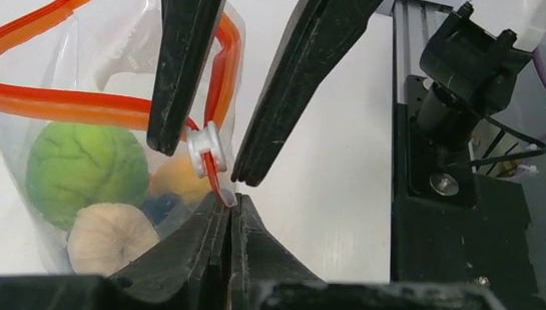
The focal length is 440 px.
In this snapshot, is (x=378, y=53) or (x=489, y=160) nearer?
(x=489, y=160)

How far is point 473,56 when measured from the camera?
1.338 feet

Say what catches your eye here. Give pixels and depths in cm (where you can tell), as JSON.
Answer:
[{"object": "red-orange zipper", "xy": [66, 102]}, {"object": "green ball", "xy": [86, 170]}, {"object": "white slider", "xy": [206, 147], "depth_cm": 12.7}]

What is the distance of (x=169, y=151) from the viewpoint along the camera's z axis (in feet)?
0.40

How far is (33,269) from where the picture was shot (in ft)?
1.15

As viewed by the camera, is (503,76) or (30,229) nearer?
(30,229)

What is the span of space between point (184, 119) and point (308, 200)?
330 mm

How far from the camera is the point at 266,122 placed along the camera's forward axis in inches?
4.54

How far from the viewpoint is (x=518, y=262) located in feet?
1.39

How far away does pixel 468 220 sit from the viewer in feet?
1.47

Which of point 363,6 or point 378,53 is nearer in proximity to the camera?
point 363,6

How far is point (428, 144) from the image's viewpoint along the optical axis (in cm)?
50.1

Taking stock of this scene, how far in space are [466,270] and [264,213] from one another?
19.2 cm

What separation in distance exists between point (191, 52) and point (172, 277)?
0.189 feet

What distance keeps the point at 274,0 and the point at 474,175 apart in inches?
15.26

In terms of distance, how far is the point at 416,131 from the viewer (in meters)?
0.51

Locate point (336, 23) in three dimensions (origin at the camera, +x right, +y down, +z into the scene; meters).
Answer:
(0.015, -0.032, 0.107)

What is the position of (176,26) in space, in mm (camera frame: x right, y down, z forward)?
(-24, -32, 106)
